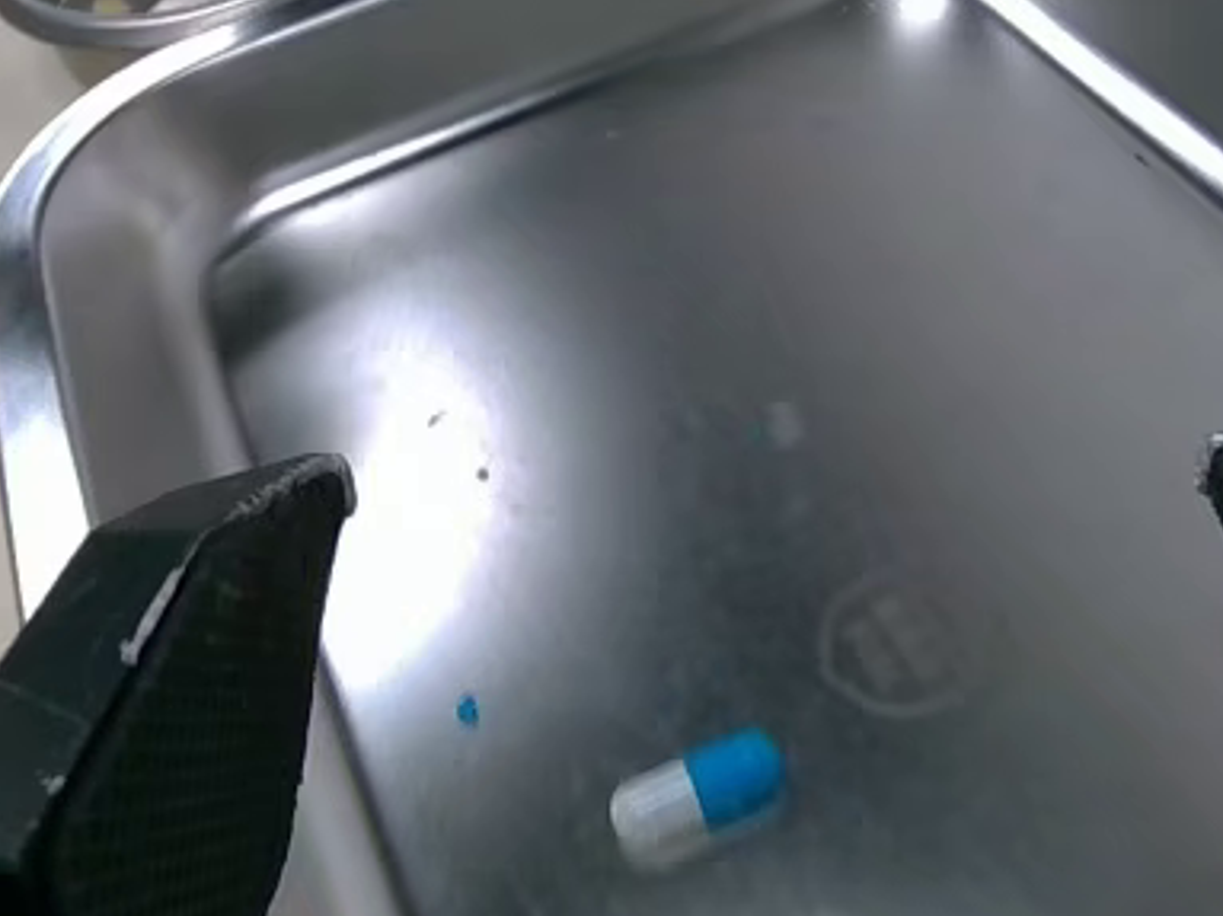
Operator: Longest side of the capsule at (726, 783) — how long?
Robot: 2.1 cm.
